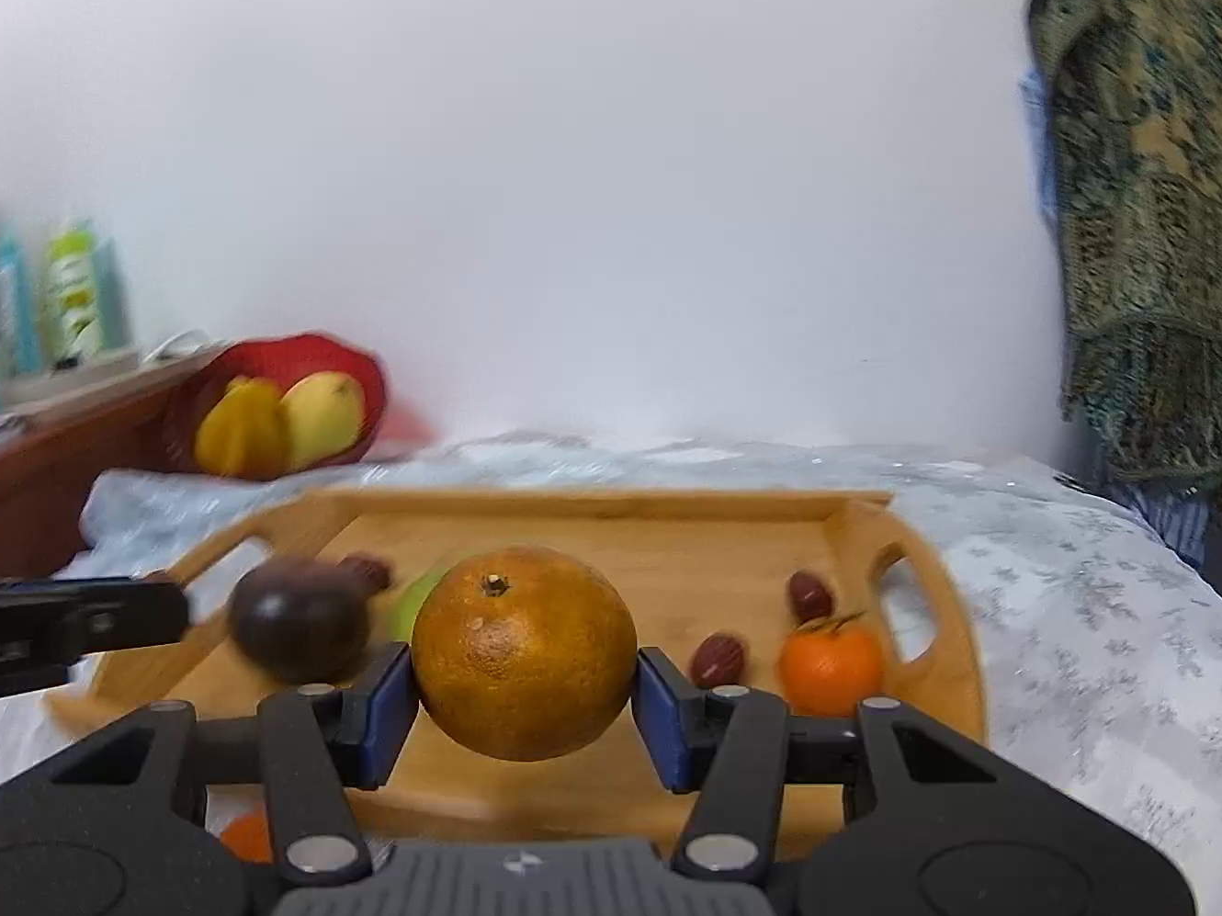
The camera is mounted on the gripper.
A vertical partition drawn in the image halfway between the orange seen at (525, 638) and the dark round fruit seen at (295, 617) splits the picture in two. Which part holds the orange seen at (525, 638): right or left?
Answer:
right
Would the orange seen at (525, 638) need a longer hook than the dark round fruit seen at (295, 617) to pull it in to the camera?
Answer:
no
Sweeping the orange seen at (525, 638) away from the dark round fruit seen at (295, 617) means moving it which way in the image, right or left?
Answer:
right
